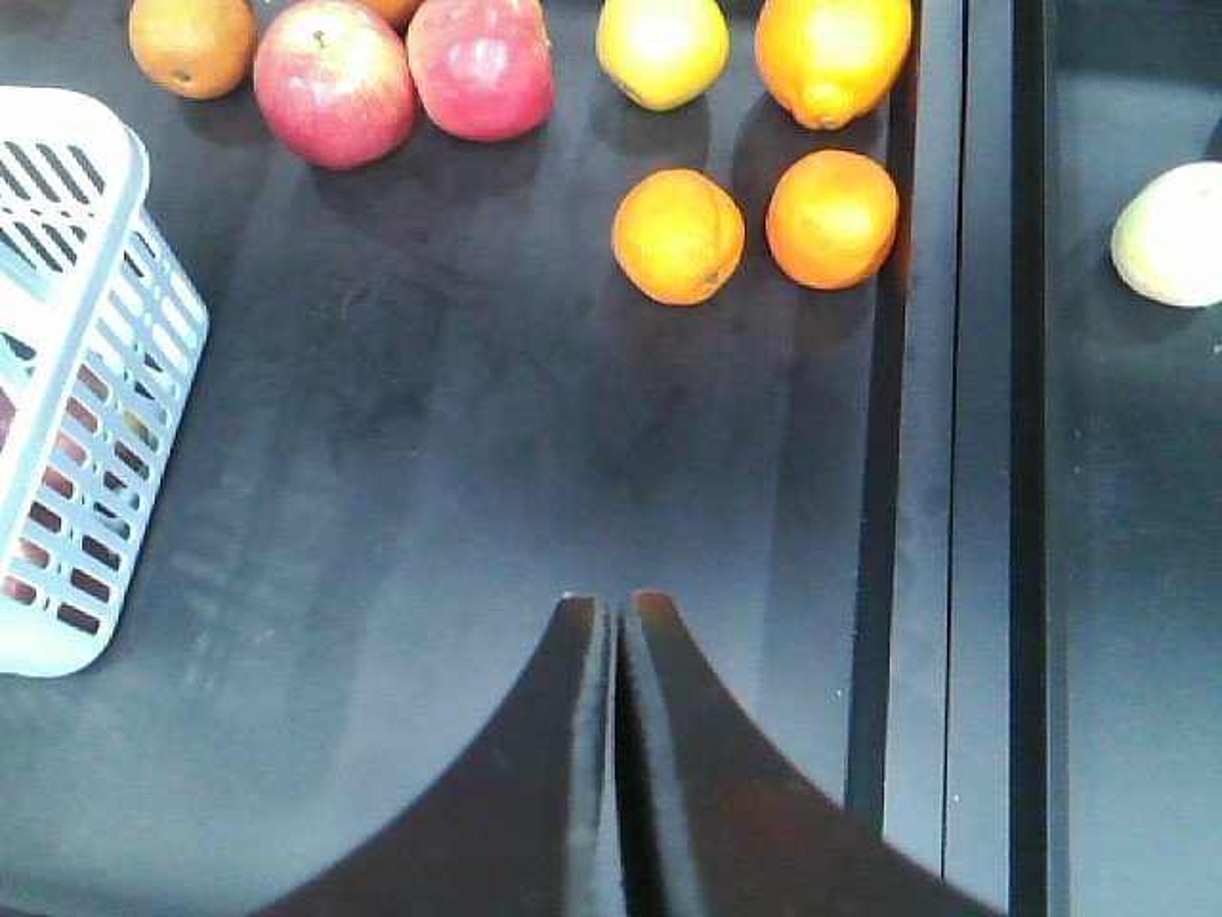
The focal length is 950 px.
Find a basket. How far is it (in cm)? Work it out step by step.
Location: (104, 319)
Opposite edges: (104, 106), (104, 648)
Apparent span = 648 - 106 = 542 px
Physical span ≈ 26.2 cm
Distance = focal length · physical span / apparent span = 950 · 26.2 / 542 = 45.9 cm
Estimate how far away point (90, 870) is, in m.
0.446
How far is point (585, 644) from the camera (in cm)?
10.1
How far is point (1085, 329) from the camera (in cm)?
55.3
